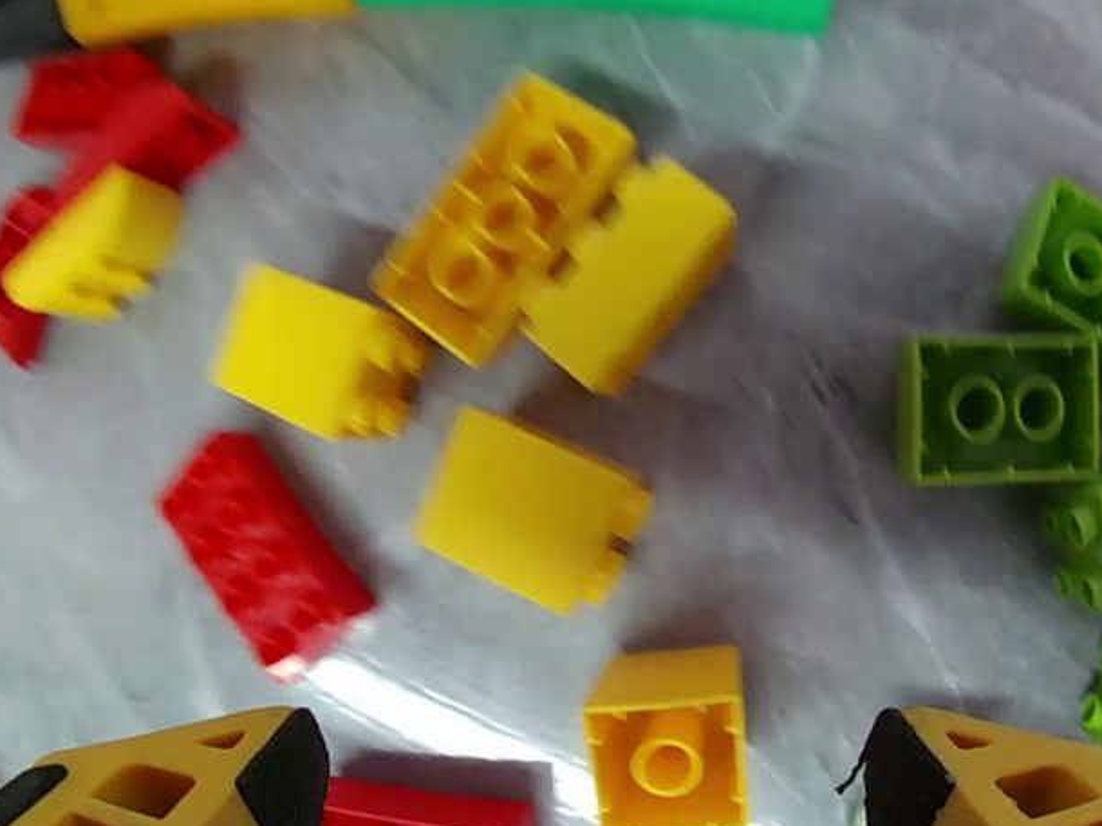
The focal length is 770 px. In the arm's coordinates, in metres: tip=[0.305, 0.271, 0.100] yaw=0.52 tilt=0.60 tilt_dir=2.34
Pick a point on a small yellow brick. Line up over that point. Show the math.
Small yellow brick: pixel (669, 761)
Spot straight below the gripper: (662, 617)
Offset right in the image ~ 0.004 m
Offset up in the image ~ -0.024 m
Image right, in the arm's axes = (cos(yaw), sin(yaw)) = (cos(0.52), sin(0.52)) = (0.868, 0.497)
Image up, in the arm's axes = (-sin(yaw), cos(yaw)) = (-0.497, 0.868)
Move = offset right * image right + offset up * image up = 0.004 * (0.868, 0.497) + (-0.024) * (-0.497, 0.868) = (0.015, -0.019) m
Target = tip + move = (0.305, 0.271) + (0.015, -0.019) = (0.320, 0.252) m
Distance to move = sqrt(0.015**2 + (-0.019)**2) = 0.024 m
Lined up to begin with (within 0.02 m)? 0.024 >= 0.02, so no
